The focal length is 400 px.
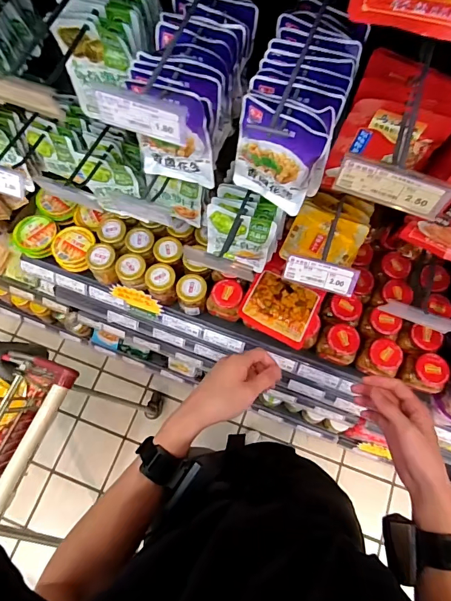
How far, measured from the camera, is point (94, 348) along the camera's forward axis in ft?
5.08

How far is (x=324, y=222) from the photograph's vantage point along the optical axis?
64.1 centimetres

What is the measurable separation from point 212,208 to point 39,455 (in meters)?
1.34

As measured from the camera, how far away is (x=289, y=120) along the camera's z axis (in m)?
0.42

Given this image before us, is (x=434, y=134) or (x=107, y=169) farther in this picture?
(x=107, y=169)

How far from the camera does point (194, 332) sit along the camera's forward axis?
923 millimetres

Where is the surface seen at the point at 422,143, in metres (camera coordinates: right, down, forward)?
(0.226, -0.180, 0.457)

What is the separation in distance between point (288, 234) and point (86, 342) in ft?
3.56

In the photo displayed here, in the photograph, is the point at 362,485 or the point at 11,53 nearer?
the point at 11,53

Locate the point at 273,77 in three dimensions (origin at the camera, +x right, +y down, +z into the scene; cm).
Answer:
(5.4, -25.0, 44.6)

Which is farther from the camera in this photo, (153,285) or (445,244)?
(153,285)

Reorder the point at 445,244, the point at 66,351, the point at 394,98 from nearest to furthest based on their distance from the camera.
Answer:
the point at 394,98
the point at 445,244
the point at 66,351

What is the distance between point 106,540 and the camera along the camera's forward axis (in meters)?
0.43

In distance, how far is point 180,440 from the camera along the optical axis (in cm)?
46.9

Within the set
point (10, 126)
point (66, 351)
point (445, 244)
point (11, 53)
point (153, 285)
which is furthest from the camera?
point (66, 351)

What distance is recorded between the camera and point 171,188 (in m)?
0.70

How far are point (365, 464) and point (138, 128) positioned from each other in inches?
55.50

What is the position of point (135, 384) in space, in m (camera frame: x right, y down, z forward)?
(-0.366, 0.341, 1.620)

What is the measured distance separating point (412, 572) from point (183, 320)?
0.62 metres

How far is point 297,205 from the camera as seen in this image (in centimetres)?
52.8

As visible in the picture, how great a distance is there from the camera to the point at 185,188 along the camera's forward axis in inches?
27.06

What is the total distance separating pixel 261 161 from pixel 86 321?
1.07 meters

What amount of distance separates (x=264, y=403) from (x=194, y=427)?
0.93m
